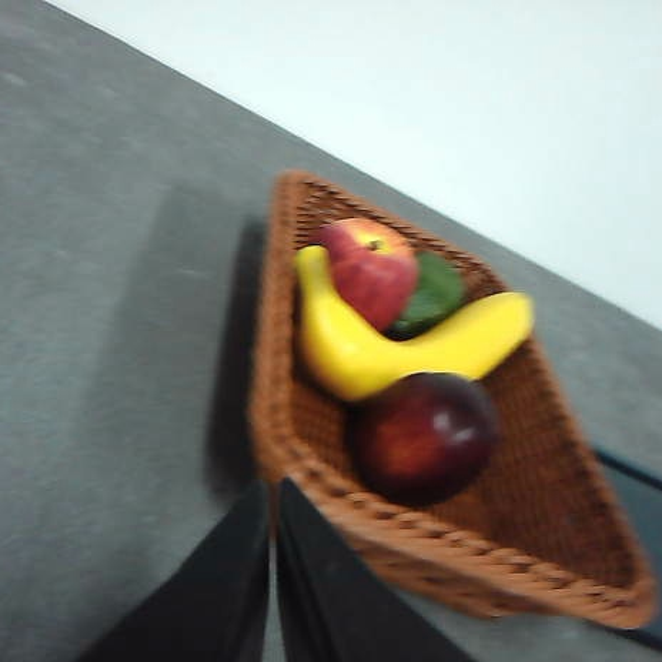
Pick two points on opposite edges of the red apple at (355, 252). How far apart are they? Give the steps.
Physical span ~ 6.5 cm
Edge pixels: (326, 225), (407, 302)
Span in the image = sqrt((407 - 326)**2 + (302 - 225)**2) = 112 px
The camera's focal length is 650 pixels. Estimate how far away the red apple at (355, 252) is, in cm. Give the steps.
Distance from the camera = focal length * physical span / span in the image = 650 * 6.5 / 112 = 37.7 cm
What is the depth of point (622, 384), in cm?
63.1
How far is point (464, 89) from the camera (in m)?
0.675
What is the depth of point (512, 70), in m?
0.664
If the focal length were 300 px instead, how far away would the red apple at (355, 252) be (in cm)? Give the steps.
Distance from the camera = focal length * physical span / span in the image = 300 * 6.5 / 112 = 17.4 cm
